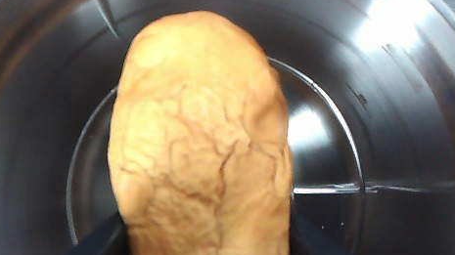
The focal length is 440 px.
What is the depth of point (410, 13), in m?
0.113
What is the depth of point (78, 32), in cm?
13.6
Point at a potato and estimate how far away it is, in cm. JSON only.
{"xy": [202, 179], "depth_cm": 10.6}
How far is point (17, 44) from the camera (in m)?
0.126
